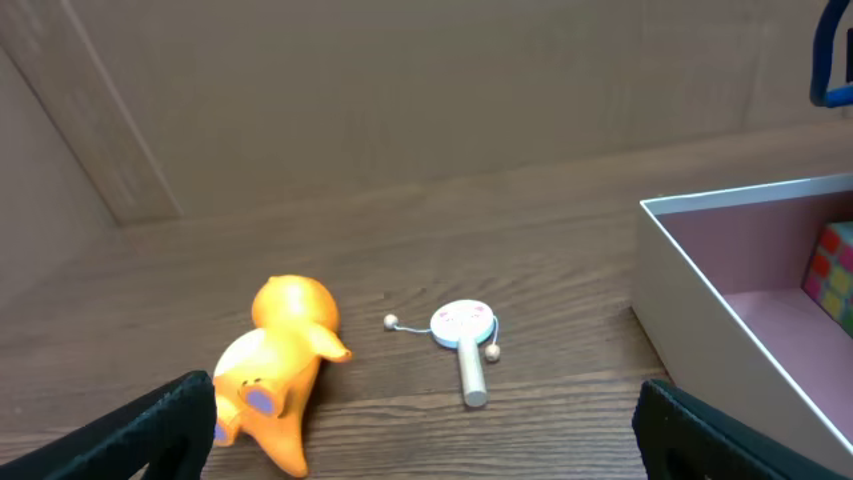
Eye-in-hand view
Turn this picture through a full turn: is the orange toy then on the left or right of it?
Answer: left
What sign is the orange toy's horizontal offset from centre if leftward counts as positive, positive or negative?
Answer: positive
